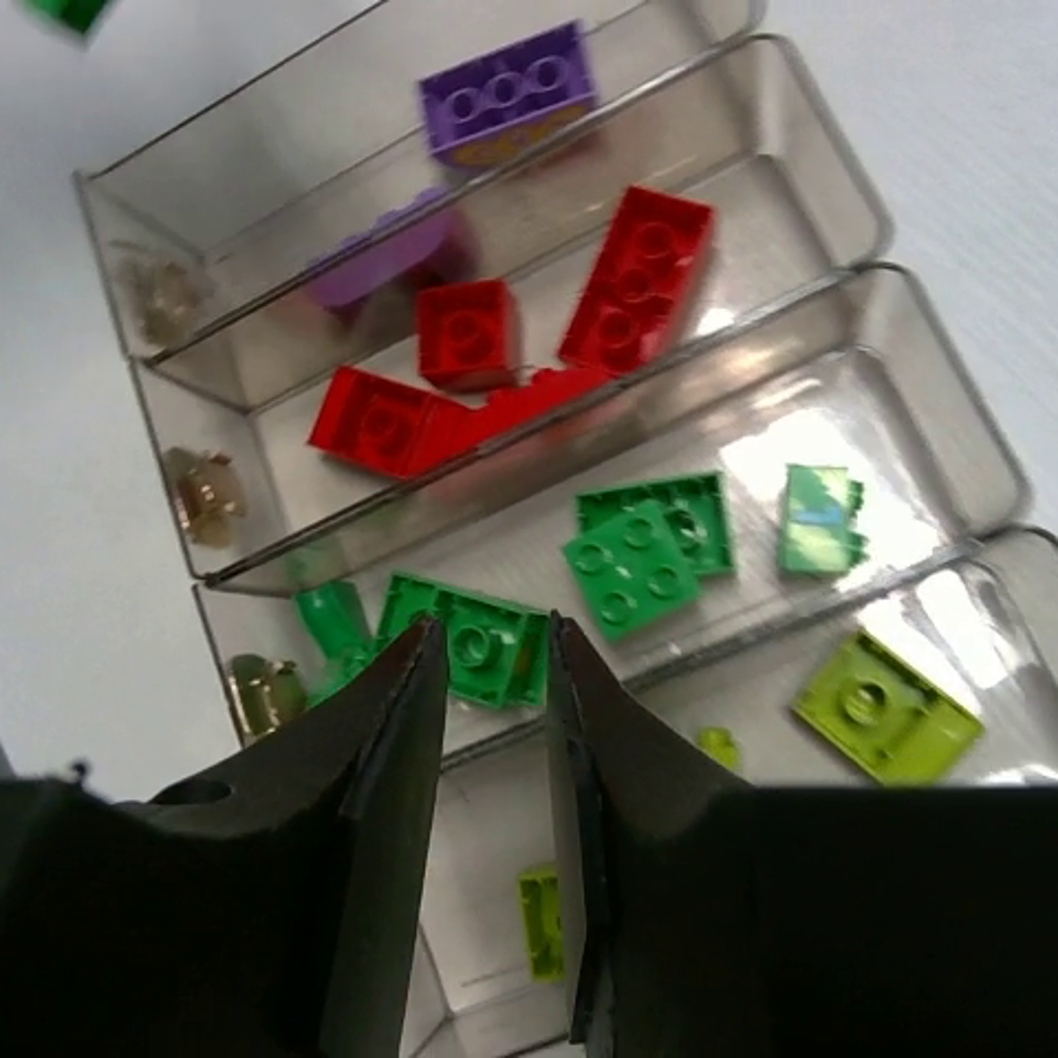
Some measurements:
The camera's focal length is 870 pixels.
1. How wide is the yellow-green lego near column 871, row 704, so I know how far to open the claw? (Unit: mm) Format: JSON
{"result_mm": 44}
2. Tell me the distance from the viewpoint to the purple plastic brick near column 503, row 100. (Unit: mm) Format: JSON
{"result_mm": 316}
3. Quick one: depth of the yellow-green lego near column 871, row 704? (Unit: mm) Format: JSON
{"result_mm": 256}
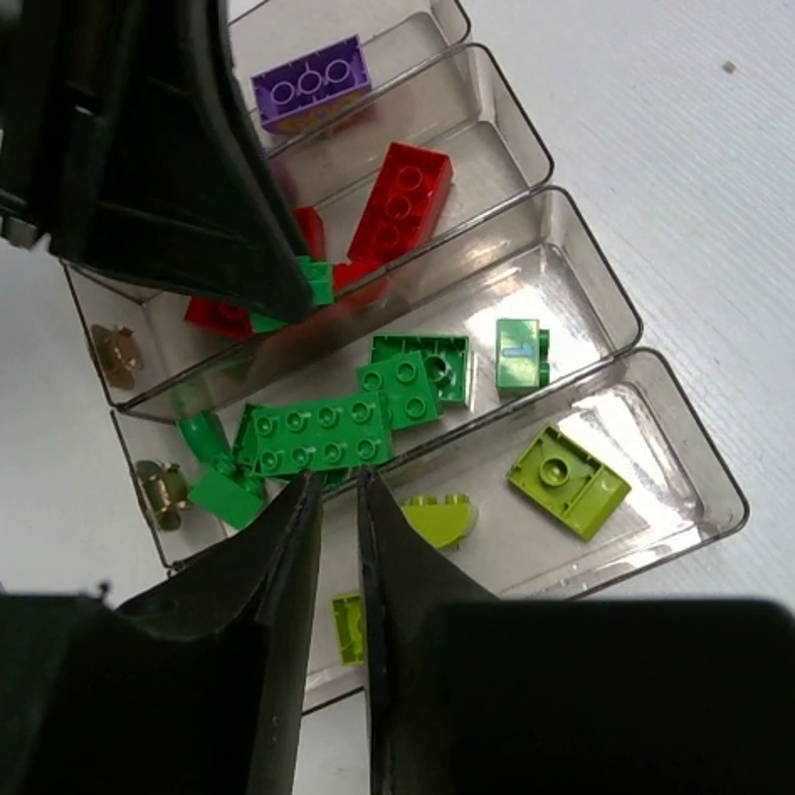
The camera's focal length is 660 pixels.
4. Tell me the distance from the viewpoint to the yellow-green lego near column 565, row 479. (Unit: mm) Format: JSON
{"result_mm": 294}
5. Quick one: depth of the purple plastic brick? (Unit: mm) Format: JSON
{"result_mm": 353}
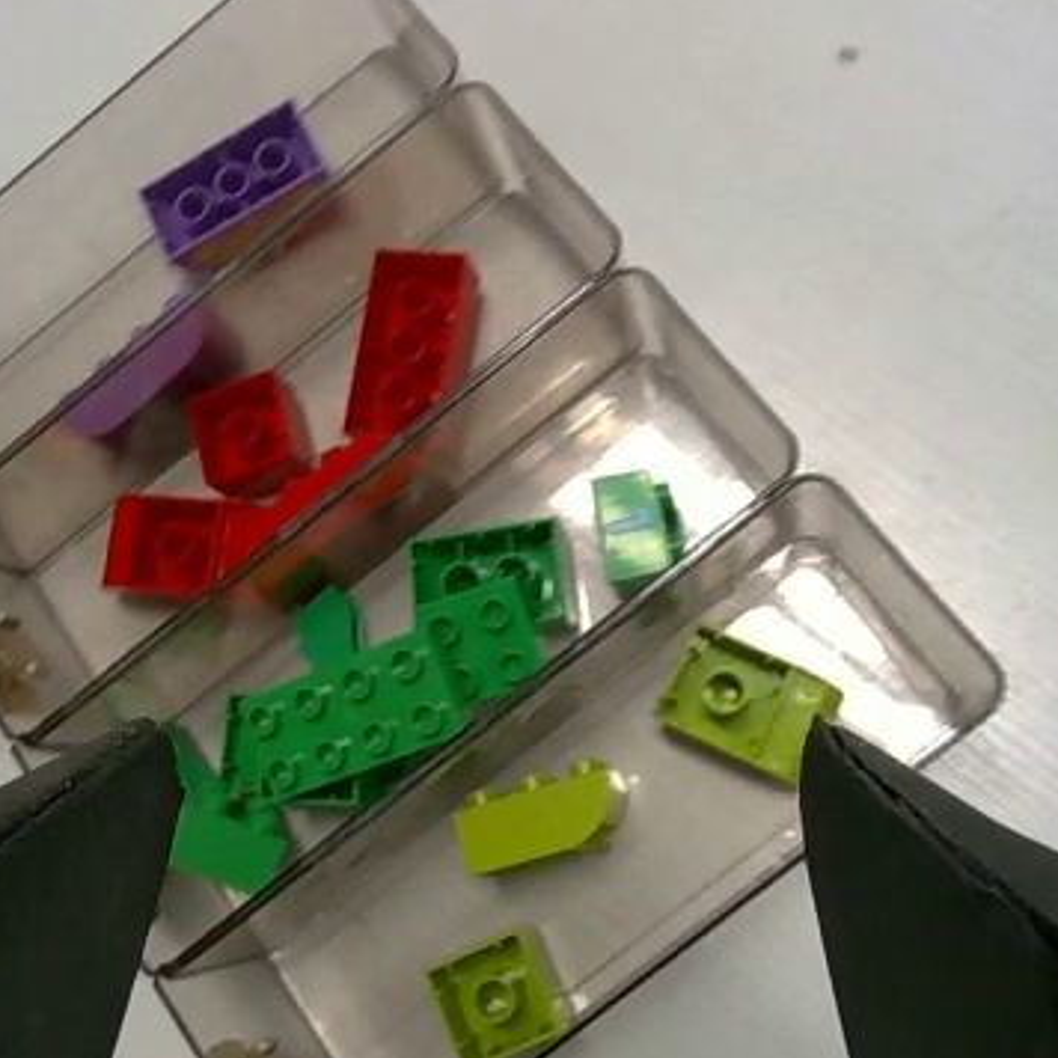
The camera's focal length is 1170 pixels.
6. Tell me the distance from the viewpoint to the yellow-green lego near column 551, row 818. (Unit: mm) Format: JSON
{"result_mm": 330}
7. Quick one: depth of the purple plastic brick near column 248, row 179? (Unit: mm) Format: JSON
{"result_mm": 398}
